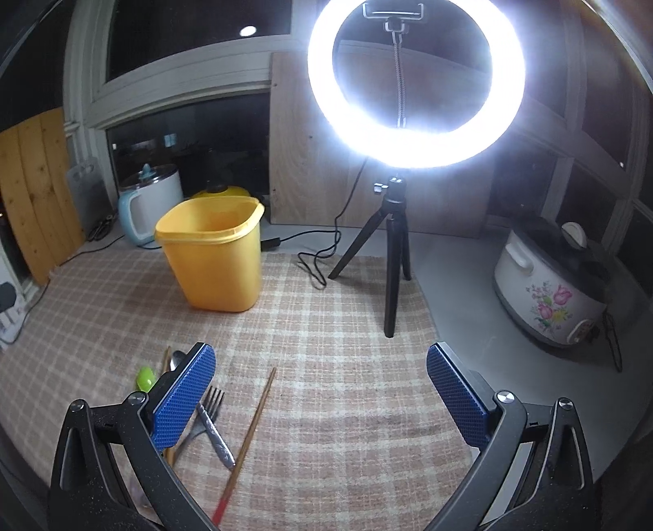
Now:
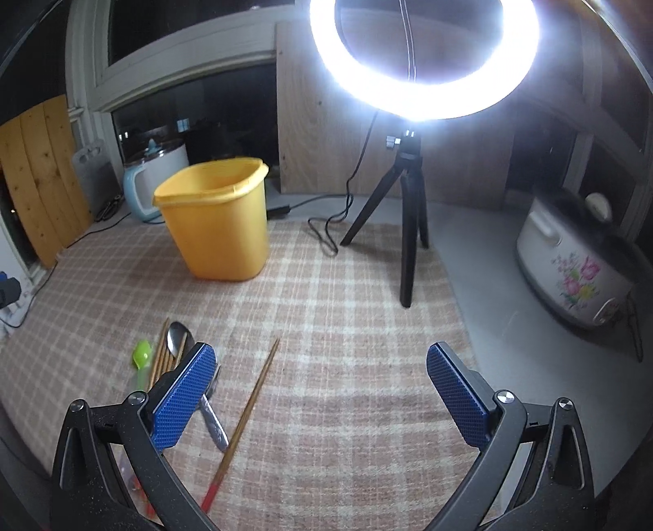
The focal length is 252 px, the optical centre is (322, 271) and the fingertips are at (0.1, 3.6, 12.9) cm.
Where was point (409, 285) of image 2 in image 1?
[392, 316]
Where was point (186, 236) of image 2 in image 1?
[186, 271]
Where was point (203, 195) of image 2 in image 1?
[204, 235]
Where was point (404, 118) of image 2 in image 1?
[392, 165]
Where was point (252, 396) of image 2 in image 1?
[254, 419]
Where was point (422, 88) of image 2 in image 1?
[411, 135]
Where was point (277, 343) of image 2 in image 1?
[274, 372]
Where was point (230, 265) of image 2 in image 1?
[227, 298]
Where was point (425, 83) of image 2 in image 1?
[414, 129]
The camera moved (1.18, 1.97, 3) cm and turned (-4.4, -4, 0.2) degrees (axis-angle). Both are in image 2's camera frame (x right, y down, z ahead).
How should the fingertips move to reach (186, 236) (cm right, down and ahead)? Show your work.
Same point in image 1: (186, 271)
Lens distortion: large, but it mostly cancels out here
With the camera's turn undone = (186, 271) rotated by (4.4, 4, -0.2) degrees = (208, 252)
Shift in x = 208 - 186 = 22 px
Pixels from centre = 208 - 322 = -114 px
Depth = (focal length × move right - pixels from centre × move ahead) / shift = (252 × 1.18 - (-114) × 3) / 22 = (297.36 - (-342)) / 22 = 639.36 / 22 = 29.1 cm
Right of the camera ≈ -17.7 cm
Down from the camera ≈ -4.5 cm
From the fingertips = (right, down, depth) - fingertips = (-17.7, -4.5, 29.1) - (0.1, 3.6, 12.9) = (-17.8, -8.1, 16.2) cm
Between the fingers? no
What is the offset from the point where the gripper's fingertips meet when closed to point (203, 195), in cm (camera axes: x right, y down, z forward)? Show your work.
Same point in image 1: (204, 235)
Lens distortion: too large to triangulate
Depth ≈ 23.7 cm
Right of the camera ≈ -12.7 cm
Down from the camera ≈ -8.1 cm
From the fingertips = (right, down, depth) - fingertips = (-12.7, -8.1, 23.7) - (0.1, 3.6, 12.9) = (-12.8, -11.7, 10.8) cm
Between the fingers? no
